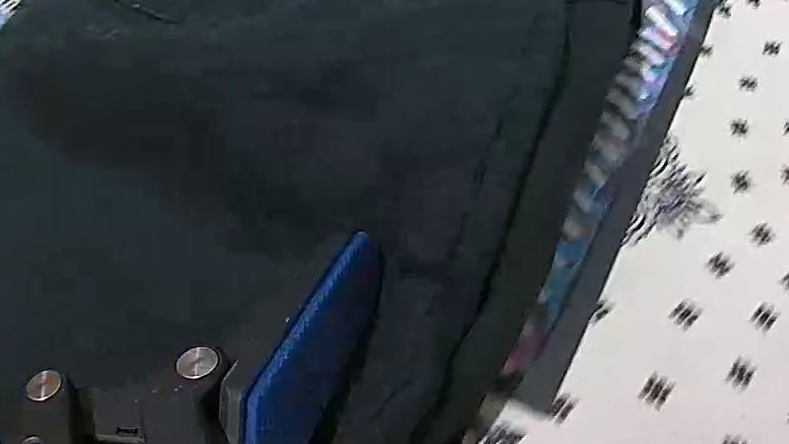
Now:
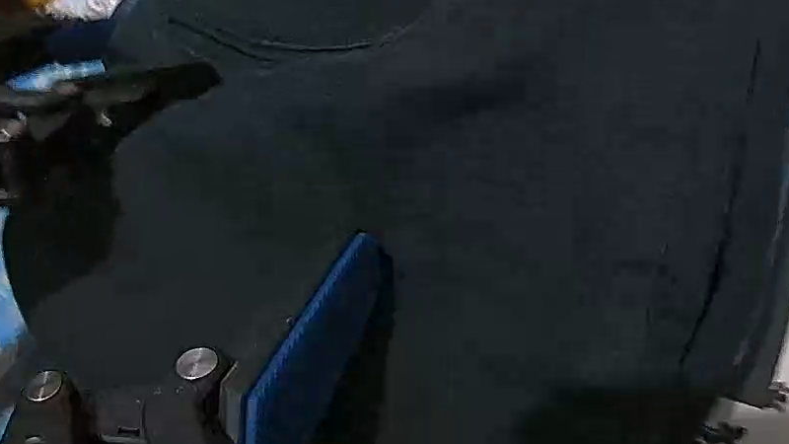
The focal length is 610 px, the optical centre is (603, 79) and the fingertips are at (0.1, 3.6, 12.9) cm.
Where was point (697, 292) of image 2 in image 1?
[470, 302]
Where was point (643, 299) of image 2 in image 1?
[426, 301]
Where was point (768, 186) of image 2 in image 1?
[561, 215]
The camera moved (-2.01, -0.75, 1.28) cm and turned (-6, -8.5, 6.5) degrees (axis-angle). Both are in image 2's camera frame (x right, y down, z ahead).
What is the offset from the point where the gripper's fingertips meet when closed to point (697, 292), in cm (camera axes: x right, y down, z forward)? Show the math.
In image 1: (470, 302)
Lens distortion: too large to triangulate
Depth ≈ 11.1 cm
Right of the camera ≈ 1.8 cm
Down from the camera ≈ 4.1 cm
Offset = (right, down, depth) − fingertips = (1.8, 4.1, 11.1) − (0.1, 3.6, 12.9) = (1.7, 0.5, -1.8) cm
Between the fingers? yes
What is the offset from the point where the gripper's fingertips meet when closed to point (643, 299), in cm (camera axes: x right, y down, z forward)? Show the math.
In image 1: (426, 301)
Lens distortion: too large to triangulate
Depth ≈ 10.9 cm
Right of the camera ≈ 0.8 cm
Down from the camera ≈ 4.1 cm
Offset = (right, down, depth) − fingertips = (0.8, 4.1, 10.9) − (0.1, 3.6, 12.9) = (0.7, 0.5, -2.0) cm
Between the fingers? yes
